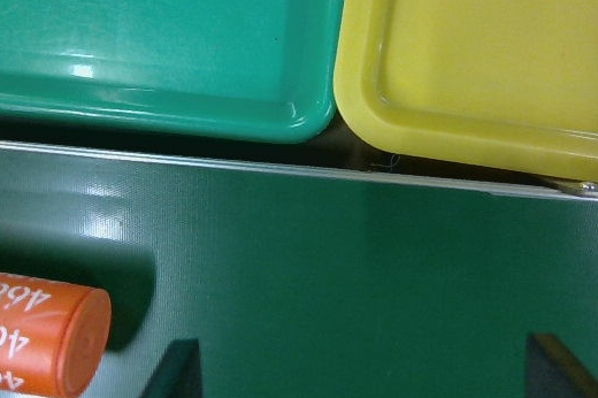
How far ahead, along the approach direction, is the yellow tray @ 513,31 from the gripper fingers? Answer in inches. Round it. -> 6
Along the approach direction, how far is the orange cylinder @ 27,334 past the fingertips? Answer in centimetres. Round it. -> 4
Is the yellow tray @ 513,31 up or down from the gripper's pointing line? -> up
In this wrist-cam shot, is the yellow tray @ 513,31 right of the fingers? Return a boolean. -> true
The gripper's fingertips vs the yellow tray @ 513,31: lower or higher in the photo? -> lower
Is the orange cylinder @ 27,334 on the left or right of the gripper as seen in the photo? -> left
